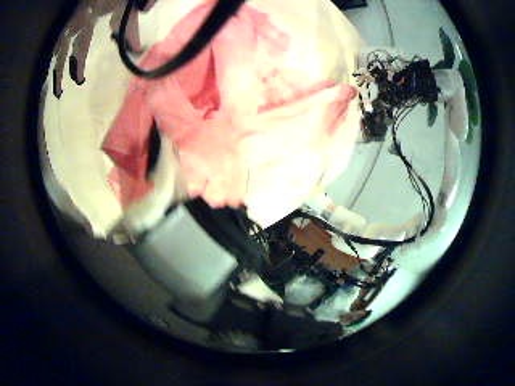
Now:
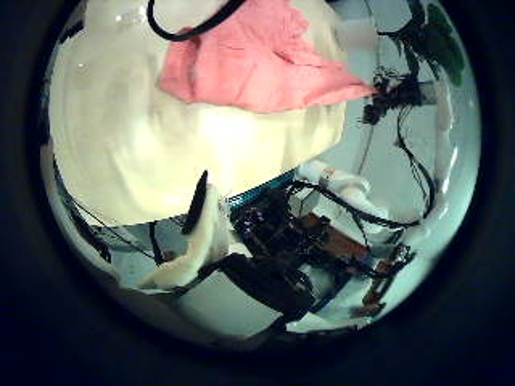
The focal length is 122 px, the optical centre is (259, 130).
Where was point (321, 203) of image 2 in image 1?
hidden
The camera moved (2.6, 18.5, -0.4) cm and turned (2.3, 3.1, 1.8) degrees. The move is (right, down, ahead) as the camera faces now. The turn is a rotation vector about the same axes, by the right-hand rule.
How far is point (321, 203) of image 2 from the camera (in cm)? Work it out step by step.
Same point in image 1: hidden, so can't triangulate
Depth by eye ≈ 135.7 cm
